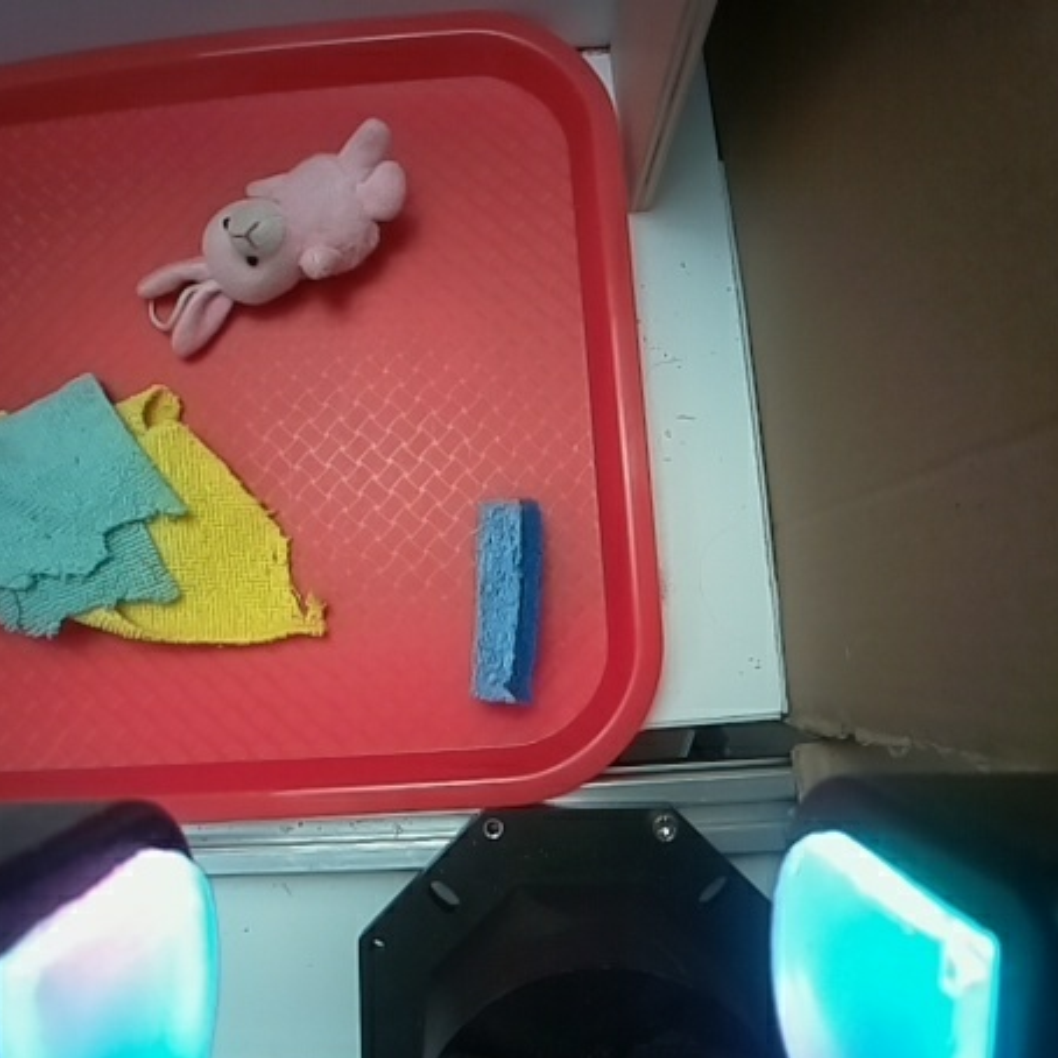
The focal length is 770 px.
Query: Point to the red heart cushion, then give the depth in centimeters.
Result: I can't tell, because I don't see any red heart cushion.
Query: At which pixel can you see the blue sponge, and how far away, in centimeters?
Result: x=506, y=600, 28 cm
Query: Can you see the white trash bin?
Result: No
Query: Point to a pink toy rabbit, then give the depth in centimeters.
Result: x=283, y=229, 28 cm
